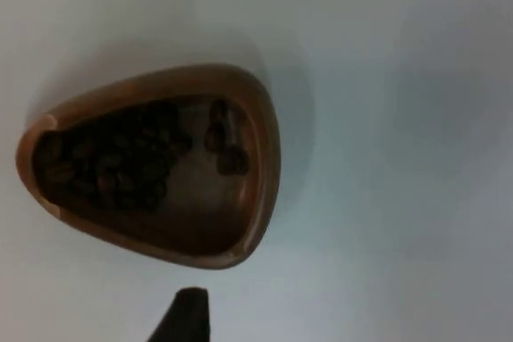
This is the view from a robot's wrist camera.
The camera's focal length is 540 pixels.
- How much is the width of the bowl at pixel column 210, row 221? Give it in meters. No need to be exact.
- 0.07 m
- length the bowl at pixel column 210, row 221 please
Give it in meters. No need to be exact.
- 0.10 m
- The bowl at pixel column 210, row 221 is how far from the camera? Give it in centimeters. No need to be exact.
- 22 cm
